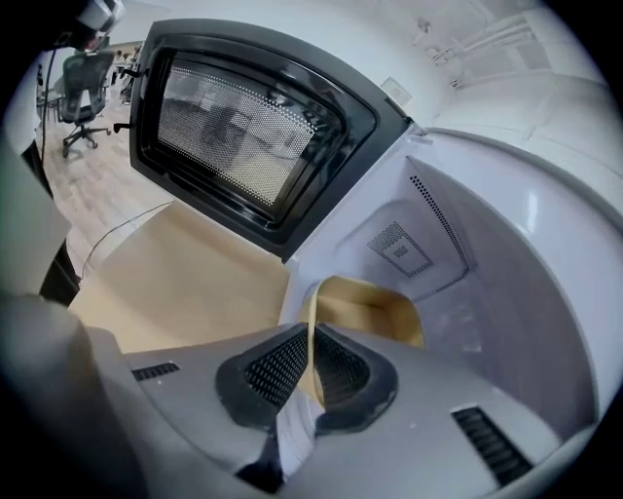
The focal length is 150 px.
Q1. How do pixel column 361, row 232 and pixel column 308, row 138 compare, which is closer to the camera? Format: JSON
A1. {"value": "pixel column 308, row 138"}

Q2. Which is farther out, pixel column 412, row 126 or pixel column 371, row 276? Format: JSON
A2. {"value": "pixel column 371, row 276"}

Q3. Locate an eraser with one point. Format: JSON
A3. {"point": null}

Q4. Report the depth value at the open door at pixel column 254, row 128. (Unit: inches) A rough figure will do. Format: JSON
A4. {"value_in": 5}

